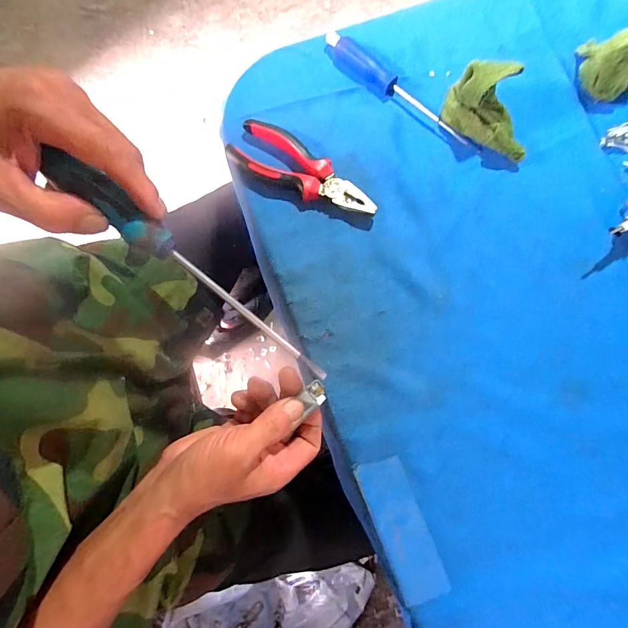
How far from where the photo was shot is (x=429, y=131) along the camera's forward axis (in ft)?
1.293

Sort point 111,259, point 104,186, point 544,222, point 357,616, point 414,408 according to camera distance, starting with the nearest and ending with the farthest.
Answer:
point 104,186, point 414,408, point 544,222, point 111,259, point 357,616

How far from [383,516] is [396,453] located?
5.3cm

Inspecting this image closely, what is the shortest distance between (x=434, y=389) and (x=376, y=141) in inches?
10.05

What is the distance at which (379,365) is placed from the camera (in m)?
0.346

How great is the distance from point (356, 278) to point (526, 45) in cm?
32.9

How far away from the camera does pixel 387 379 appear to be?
13.53 inches

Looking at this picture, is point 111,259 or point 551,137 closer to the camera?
point 551,137

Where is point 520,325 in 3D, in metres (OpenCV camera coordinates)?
(0.196, 0.010, 0.358)

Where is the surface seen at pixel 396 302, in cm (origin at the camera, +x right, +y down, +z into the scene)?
(7.9, -1.1, 36.1)

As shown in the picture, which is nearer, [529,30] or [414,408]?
[414,408]

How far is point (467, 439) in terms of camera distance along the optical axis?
1.096 ft

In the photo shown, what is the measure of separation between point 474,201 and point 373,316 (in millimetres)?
162

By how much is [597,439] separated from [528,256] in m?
0.178

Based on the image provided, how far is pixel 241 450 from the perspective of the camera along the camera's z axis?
276 mm

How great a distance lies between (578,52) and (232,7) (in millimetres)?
1187

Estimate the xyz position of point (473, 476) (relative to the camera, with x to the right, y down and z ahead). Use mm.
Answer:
(138, 140, 327)

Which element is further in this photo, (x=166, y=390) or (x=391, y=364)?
(x=166, y=390)

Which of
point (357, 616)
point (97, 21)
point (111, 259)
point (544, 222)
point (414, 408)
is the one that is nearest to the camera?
point (414, 408)

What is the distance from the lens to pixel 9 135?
206 millimetres

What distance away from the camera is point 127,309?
445mm

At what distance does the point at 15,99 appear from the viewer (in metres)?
0.198

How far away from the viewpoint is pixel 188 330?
0.518 meters
